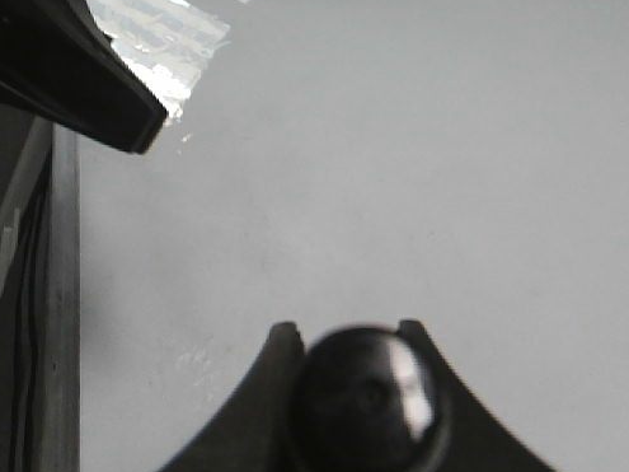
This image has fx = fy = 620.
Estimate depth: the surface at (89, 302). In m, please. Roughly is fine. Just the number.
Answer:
0.39
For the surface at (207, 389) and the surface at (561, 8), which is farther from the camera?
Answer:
surface at (561, 8)
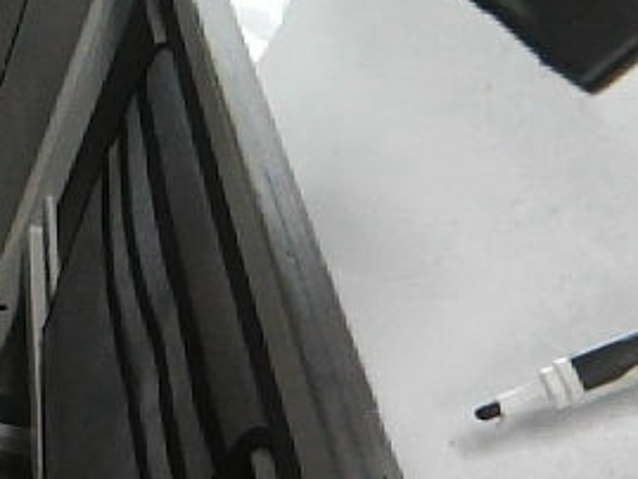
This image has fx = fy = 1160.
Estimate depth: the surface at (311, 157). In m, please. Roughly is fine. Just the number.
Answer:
0.49
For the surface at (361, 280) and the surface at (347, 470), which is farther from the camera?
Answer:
surface at (361, 280)
